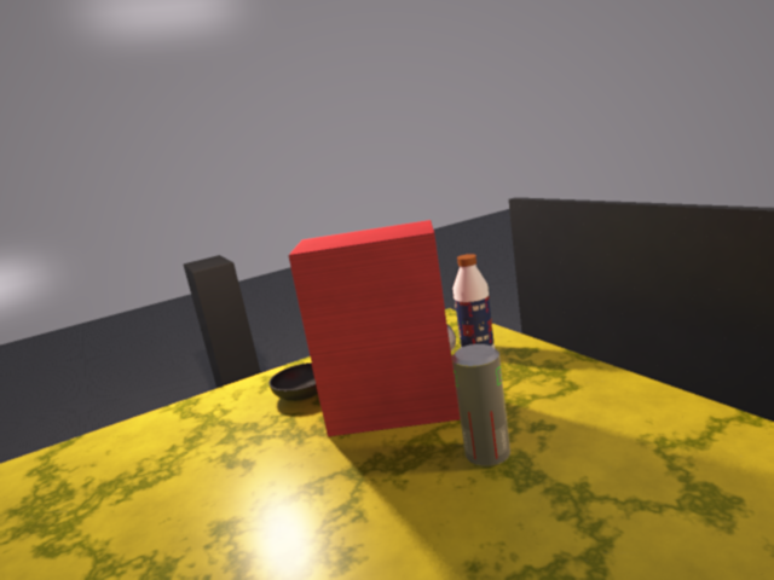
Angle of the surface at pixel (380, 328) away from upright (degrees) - 0°
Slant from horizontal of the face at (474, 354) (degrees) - 1°
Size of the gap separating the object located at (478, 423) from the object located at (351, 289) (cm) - 6.5 centimetres
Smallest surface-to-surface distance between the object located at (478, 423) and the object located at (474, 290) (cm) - 25.2 centimetres
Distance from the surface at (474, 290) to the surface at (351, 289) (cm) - 26.9 centimetres
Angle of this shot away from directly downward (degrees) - 74°
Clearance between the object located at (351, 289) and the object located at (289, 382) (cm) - 2.5 centimetres
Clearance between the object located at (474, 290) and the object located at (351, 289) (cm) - 10.5 centimetres
